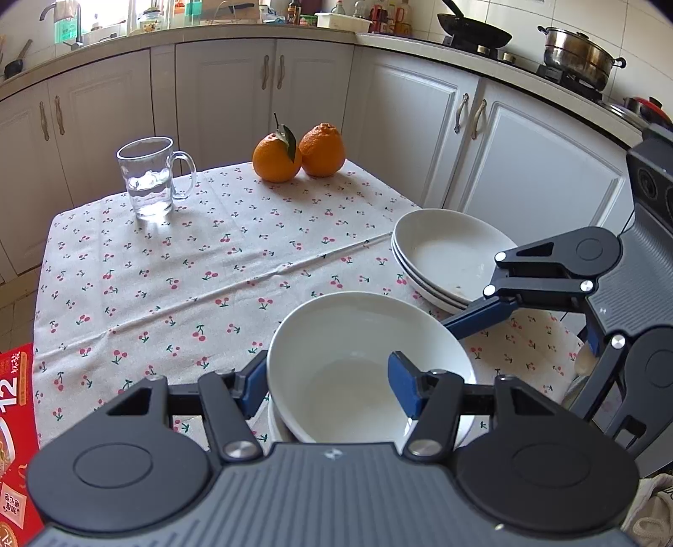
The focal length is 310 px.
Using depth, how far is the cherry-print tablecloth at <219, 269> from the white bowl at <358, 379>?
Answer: 212 mm.
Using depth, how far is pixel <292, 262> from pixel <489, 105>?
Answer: 852 mm.
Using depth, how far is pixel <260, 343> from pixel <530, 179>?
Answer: 888 mm.
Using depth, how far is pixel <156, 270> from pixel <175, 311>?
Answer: 69 mm.
